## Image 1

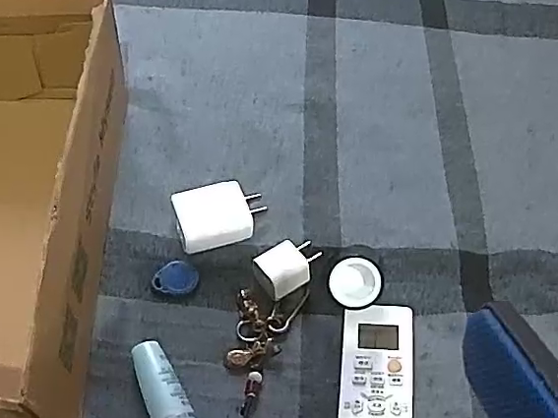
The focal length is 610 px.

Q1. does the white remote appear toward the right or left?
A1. Right.

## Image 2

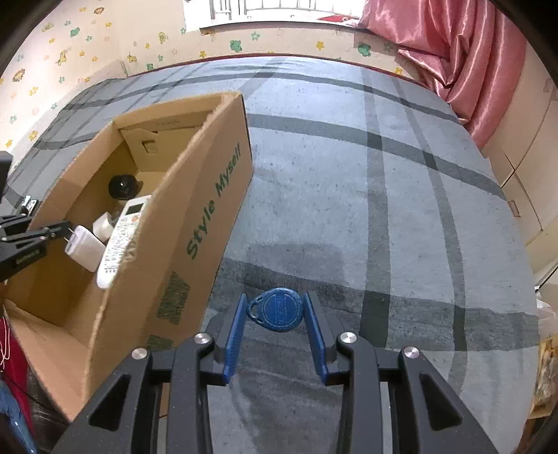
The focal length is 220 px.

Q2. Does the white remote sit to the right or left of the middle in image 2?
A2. Left.

